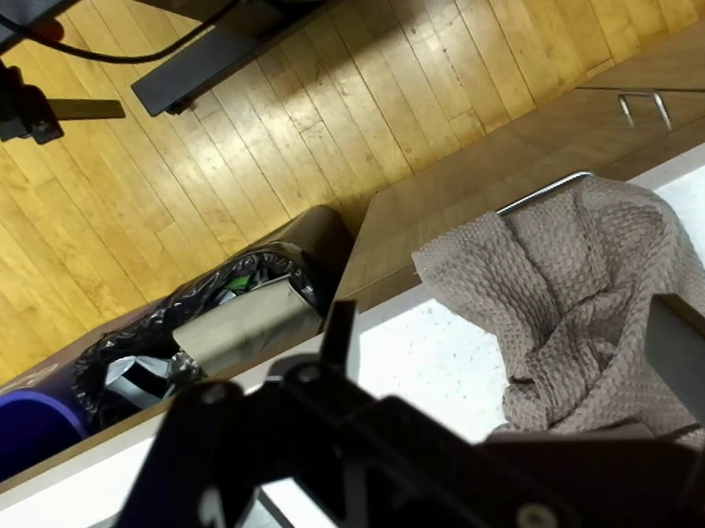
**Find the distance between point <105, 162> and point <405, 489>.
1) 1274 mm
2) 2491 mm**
1)

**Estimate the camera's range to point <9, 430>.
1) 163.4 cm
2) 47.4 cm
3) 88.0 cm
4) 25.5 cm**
3)

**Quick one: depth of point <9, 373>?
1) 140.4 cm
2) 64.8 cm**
1)

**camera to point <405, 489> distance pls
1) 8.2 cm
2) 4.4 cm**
1)

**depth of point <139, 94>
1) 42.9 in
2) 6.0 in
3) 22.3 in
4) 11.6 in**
1)

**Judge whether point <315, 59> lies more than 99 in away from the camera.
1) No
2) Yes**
1)

